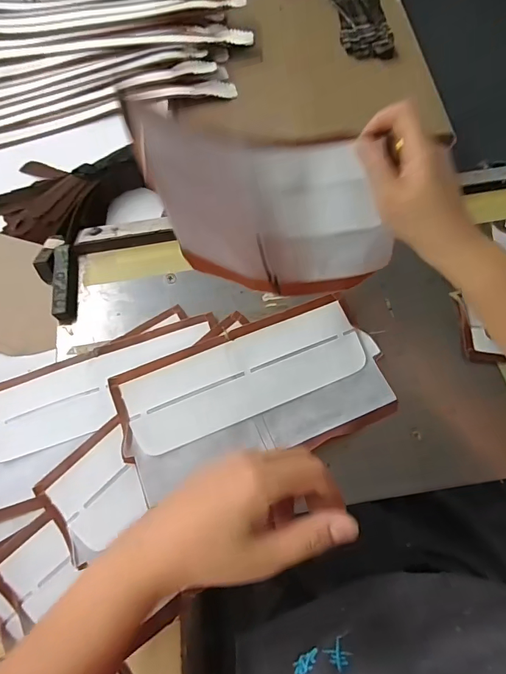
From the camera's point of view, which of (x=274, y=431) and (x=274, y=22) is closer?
(x=274, y=431)

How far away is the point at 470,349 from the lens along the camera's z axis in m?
0.384

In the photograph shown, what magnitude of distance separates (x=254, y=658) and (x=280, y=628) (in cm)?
2.5

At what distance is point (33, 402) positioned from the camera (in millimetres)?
375

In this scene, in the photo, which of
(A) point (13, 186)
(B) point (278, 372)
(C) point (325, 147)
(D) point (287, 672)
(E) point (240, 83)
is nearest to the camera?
(D) point (287, 672)

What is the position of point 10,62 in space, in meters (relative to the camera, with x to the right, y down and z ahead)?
(-0.465, -0.525, 0.767)

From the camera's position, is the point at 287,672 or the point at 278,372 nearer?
the point at 287,672

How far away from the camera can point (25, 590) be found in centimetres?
31.8

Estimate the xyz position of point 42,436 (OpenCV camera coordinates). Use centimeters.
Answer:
(-18.6, 8.8, 36.0)

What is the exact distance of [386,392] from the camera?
0.369 metres

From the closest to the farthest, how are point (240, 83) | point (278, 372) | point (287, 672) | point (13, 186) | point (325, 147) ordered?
1. point (287, 672)
2. point (325, 147)
3. point (278, 372)
4. point (13, 186)
5. point (240, 83)

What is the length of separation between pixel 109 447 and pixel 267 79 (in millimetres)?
719

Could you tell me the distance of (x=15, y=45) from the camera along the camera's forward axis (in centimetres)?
78.7

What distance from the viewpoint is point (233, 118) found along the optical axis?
0.731 metres

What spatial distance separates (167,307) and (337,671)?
0.308 m

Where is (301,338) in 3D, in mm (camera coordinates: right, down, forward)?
(44, 2, 385)

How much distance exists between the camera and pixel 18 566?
0.320 meters

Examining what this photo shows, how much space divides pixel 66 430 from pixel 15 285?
0.308m

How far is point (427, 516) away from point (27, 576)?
0.414 m

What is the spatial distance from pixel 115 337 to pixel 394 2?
877 millimetres

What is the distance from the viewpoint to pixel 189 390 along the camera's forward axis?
0.360 meters

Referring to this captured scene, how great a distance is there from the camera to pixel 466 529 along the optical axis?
0.476 metres

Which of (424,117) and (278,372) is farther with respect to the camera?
(424,117)
